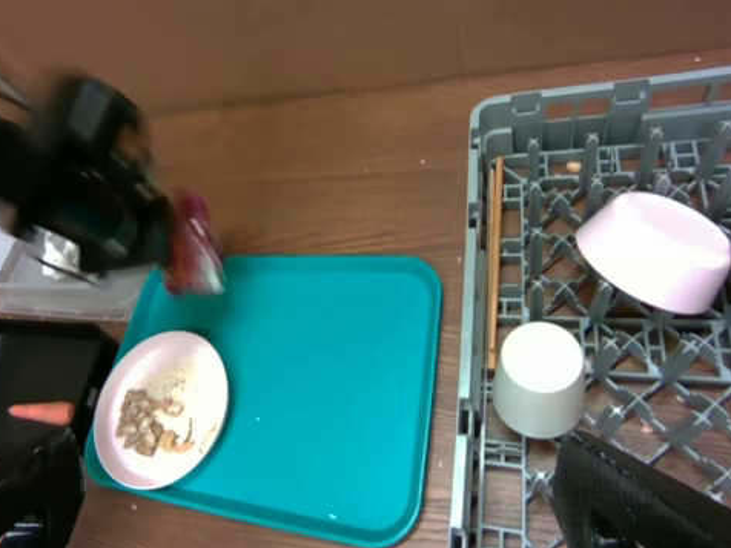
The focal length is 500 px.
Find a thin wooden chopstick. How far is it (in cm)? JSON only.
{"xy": [499, 161], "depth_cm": 57.0}
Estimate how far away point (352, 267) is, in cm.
60.6
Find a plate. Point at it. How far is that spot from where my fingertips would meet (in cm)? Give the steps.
Where the fingertips would meet: pixel (315, 456), depth ≈ 9.5 cm
Plate: pixel (172, 350), depth ≈ 62.8 cm
Ahead = object depth - fingertip depth = 62.8 - 9.5 = 53.3 cm
Right of the fingertips ≈ -18.1 cm
Down from the fingertips ≈ 6.2 cm
Total distance = sqrt(ahead^2 + right^2 + down^2) = sqrt(53.3^2 + (-18.1)^2 + 6.2^2) = 56.6 cm
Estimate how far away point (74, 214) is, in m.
0.398
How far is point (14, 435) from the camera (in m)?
0.673
